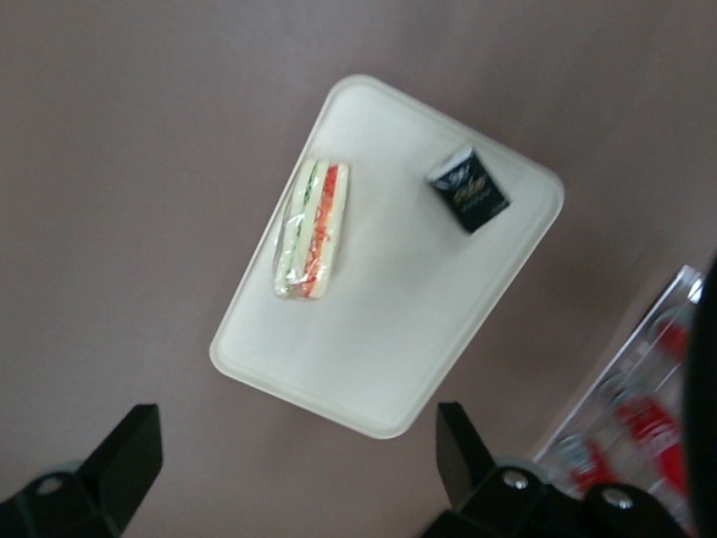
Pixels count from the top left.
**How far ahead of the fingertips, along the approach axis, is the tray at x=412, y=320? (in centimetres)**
Approx. 37.8 cm

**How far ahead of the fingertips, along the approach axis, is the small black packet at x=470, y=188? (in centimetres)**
Approx. 31.2 cm

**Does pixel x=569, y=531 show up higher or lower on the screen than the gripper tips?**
Lower

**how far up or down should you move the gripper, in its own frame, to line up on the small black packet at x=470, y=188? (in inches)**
2.7 in up

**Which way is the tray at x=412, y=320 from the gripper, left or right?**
Right

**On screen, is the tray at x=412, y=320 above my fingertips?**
Yes

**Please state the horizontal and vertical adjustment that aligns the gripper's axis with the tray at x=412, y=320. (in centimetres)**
10.0 cm to the right / 8.1 cm down

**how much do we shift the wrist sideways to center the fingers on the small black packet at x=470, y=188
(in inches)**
5.6 in to the right

